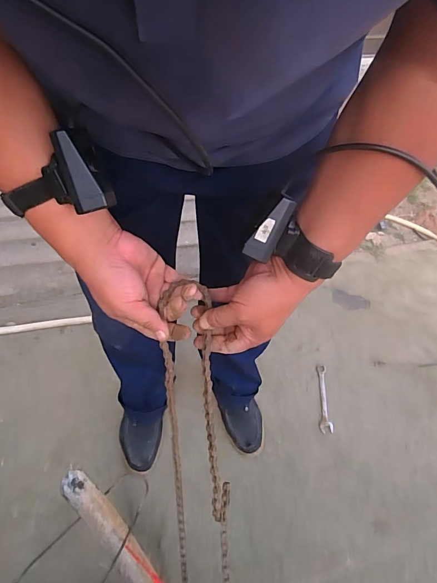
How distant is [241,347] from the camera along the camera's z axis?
42.4 centimetres

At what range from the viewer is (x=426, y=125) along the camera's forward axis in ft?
0.919

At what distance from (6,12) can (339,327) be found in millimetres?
1124

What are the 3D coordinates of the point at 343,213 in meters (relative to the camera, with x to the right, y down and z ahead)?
(0.113, -0.070, 0.332)

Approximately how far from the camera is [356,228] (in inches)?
13.30

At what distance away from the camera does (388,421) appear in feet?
3.171

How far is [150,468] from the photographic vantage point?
85.4 centimetres

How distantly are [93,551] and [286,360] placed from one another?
2.116ft

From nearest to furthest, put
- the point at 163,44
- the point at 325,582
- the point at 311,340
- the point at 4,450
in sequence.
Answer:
the point at 163,44 → the point at 325,582 → the point at 4,450 → the point at 311,340

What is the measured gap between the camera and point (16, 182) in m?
0.320

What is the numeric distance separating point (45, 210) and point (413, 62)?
32.0 cm

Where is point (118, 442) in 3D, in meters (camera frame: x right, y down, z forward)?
(-0.248, 0.375, 0.910)

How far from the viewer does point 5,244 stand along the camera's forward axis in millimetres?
1154

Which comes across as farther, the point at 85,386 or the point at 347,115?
the point at 85,386

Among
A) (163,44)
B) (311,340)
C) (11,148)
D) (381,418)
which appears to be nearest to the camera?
(163,44)

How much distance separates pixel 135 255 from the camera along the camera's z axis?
0.397 meters

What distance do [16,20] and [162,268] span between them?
0.922 ft

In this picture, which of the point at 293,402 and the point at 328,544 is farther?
the point at 293,402

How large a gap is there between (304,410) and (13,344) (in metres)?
0.828

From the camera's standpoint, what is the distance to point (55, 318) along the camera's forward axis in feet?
3.580

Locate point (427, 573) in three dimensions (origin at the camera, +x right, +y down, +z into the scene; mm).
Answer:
(434, 587, 761)

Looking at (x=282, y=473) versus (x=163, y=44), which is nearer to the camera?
(x=163, y=44)

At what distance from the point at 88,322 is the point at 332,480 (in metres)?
0.780
